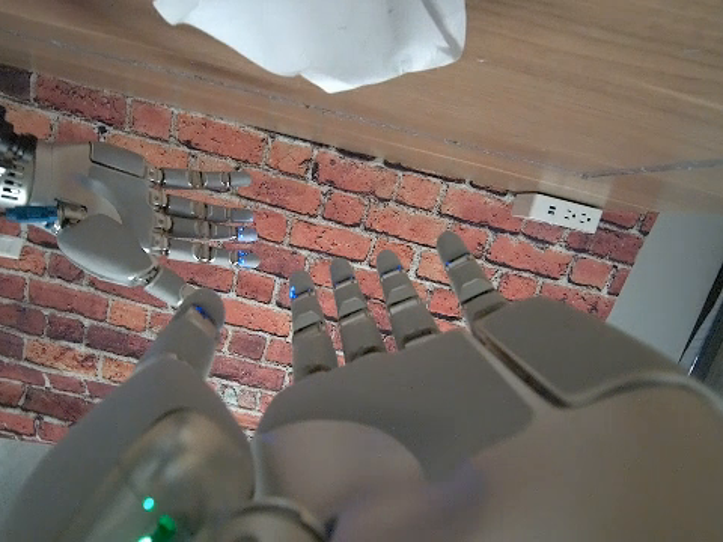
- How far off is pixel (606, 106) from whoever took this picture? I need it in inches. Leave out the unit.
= 10.4
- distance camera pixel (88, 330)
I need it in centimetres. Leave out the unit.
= 72.0
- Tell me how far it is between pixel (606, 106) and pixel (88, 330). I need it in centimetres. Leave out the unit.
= 96.4
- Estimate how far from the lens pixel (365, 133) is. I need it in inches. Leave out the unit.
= 20.3
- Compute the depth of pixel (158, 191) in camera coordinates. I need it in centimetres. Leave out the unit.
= 30.2
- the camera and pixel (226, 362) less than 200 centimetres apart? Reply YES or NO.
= YES
